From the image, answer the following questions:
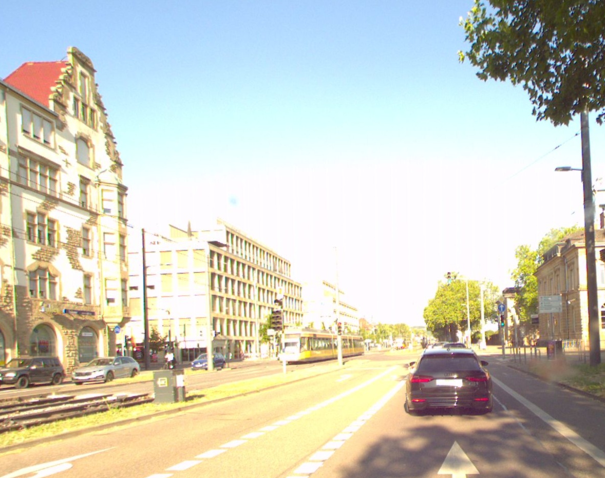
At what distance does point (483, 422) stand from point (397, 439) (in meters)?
2.25

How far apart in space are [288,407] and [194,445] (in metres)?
4.35

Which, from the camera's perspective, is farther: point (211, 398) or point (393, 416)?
point (211, 398)

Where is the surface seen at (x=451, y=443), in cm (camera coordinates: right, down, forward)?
(214, 291, 668)

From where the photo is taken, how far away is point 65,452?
8.11 meters

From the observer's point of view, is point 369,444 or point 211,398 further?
point 211,398

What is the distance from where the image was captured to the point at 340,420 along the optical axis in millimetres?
9589

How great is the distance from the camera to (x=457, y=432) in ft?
24.8

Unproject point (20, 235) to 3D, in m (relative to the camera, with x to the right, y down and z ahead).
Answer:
(-17.12, 0.31, 38.15)

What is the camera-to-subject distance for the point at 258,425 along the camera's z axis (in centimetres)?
961

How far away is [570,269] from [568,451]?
161 ft

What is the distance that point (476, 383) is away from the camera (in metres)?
9.05

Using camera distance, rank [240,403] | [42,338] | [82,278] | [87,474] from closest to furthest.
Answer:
[87,474], [240,403], [42,338], [82,278]

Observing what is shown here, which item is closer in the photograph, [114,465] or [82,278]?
[114,465]

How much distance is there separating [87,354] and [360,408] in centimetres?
3604

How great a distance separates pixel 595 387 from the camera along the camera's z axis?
37.7 feet

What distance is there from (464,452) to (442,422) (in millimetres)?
2573

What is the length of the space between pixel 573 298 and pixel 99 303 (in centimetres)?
4294

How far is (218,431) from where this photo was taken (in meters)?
9.07

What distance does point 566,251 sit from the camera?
4837 centimetres

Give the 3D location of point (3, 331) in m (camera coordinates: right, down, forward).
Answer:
(-17.48, 6.03, 35.53)

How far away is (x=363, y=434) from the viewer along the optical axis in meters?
7.84

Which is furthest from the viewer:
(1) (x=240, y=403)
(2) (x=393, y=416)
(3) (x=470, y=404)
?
(1) (x=240, y=403)
